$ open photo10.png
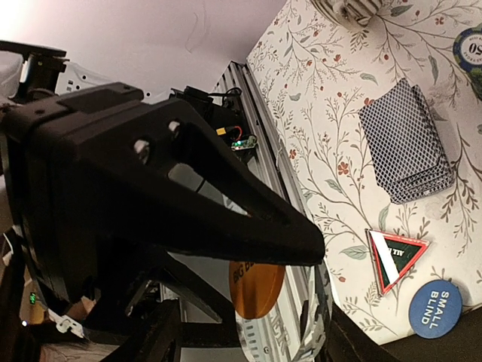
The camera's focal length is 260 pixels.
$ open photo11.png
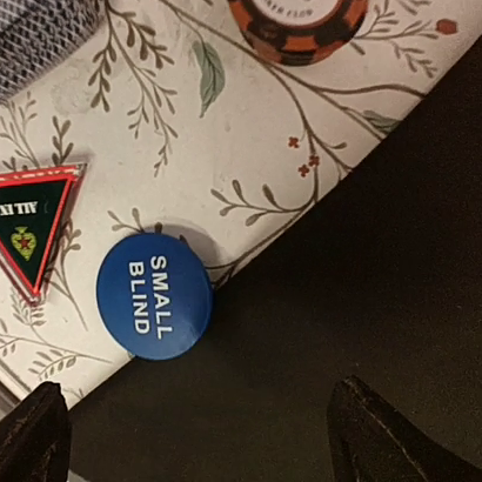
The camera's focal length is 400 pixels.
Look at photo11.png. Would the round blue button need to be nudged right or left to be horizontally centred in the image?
right

